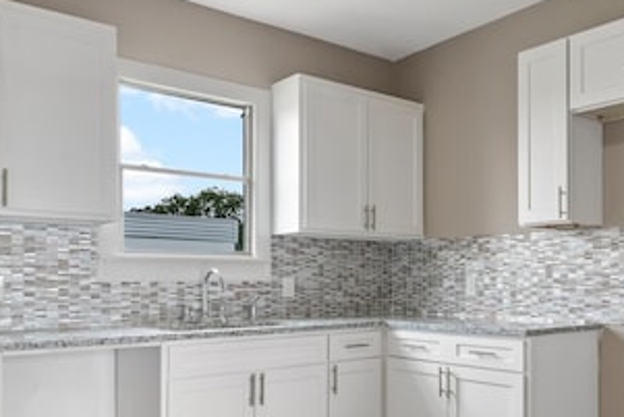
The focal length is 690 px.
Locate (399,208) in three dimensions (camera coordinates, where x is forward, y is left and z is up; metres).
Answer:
(4.57, -0.58, -0.01)

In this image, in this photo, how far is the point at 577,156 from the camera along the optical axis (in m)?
3.46

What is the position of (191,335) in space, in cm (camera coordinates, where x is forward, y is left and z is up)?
(325, 55, -59)

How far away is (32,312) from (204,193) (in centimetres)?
115

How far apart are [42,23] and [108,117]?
0.47m

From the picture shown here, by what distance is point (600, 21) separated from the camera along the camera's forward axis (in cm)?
362

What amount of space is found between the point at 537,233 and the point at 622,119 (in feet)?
2.54

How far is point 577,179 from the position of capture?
136 inches

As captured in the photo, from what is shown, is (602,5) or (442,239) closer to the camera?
(602,5)

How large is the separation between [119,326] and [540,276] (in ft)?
7.58

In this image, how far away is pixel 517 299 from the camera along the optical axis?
3.96 m

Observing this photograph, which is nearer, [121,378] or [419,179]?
[121,378]

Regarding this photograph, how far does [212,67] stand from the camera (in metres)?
4.20

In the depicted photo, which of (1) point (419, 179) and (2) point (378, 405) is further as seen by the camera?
(1) point (419, 179)

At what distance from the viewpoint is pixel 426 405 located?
3.64 metres

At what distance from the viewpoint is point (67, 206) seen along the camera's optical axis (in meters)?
3.34

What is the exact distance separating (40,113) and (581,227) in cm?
270

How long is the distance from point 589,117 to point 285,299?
210 cm

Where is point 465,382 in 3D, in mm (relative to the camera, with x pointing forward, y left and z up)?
(3430, -789, -894)

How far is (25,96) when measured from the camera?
3277mm

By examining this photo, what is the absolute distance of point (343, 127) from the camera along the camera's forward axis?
4346mm
